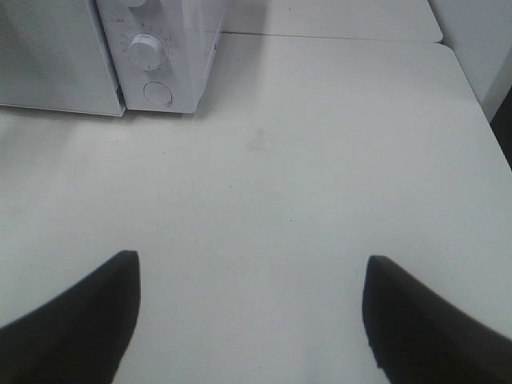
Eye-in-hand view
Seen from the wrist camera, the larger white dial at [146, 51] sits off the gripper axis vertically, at 44 mm up.
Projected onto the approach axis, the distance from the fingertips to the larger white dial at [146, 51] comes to 368 mm.
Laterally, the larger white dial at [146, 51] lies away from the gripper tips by 114 mm to the left.
